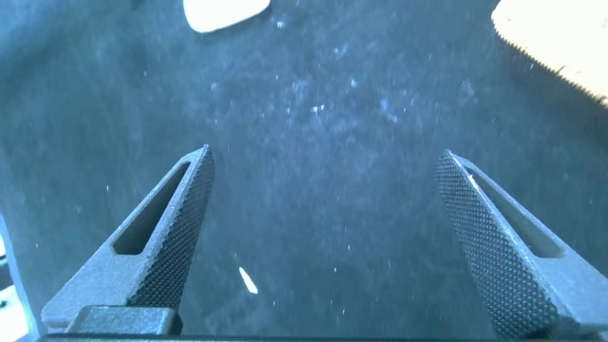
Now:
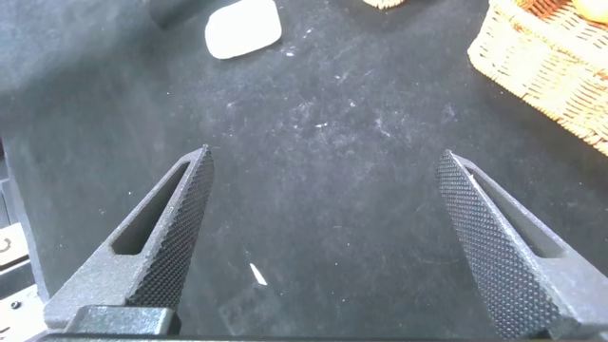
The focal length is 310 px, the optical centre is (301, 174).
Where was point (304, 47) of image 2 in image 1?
[297, 16]
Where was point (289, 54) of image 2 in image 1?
[280, 24]
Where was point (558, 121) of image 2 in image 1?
[601, 101]
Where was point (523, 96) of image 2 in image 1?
[560, 70]
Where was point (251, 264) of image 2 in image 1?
[240, 269]
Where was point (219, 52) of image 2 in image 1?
[200, 25]
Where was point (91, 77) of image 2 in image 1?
[61, 56]
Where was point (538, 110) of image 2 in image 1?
[576, 88]
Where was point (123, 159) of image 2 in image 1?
[98, 149]
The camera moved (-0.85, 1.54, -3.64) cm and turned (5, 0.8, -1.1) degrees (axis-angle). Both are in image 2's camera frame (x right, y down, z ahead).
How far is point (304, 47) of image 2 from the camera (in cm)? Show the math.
In image 1: (297, 16)
Lens distortion: small
With the camera's turn undone = (297, 16) rotated by (-5, -0.8, 1.1) degrees = (296, 49)
Disparity in x = 296 − 304 = -8 px, too small to triangulate
Depth ≈ 34.2 cm
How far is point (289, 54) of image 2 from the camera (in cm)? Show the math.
In image 1: (280, 24)
Lens distortion: small
With the camera's turn undone = (280, 24) rotated by (-5, -0.8, 1.1) degrees = (279, 56)
Disparity in x = 279 − 289 = -10 px
Pixels from centre = 279 − 301 = -22 px
Depth = (focal length × move right − pixels from centre × move ahead) ÷ disparity = (310 × (-0.85) − (-22) × (-3.64)) ÷ (-10) = (-263.5 − 80.08) ÷ (-10) = -343.58 ÷ (-10) = 34.4 cm
